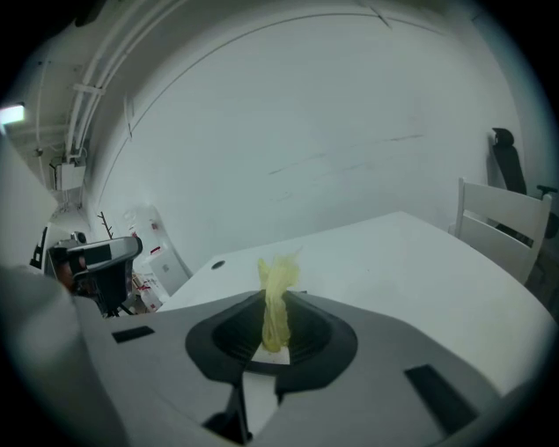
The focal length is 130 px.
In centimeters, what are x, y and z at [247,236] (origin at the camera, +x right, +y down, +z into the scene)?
(-21.2, 8.5, 87.0)

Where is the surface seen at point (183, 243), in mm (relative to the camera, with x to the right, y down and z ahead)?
(-849, 175, 1020)

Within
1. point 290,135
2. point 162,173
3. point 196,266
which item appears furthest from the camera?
point 196,266

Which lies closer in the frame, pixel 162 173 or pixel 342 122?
pixel 342 122

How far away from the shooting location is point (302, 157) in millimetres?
665

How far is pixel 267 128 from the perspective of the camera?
64.5 centimetres

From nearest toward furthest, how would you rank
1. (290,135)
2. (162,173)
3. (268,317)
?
(268,317) < (290,135) < (162,173)

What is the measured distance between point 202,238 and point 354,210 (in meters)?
1.077

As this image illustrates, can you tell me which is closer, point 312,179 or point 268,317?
point 268,317

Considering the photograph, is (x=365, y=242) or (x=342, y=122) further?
(x=342, y=122)

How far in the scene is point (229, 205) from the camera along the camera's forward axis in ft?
2.716

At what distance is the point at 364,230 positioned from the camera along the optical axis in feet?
1.296

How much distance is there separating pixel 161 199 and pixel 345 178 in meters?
1.412

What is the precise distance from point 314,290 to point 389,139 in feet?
2.810

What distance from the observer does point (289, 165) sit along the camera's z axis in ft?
2.272

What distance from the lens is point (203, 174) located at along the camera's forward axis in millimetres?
792

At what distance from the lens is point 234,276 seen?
1.333ft

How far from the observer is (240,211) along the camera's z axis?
0.825m

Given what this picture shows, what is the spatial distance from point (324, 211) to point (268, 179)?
1.209ft

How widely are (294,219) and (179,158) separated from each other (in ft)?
3.084

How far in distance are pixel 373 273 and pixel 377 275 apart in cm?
1.1

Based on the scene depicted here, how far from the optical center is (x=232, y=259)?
0.553 metres

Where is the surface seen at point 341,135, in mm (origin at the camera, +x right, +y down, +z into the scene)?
(325, -466, 590)
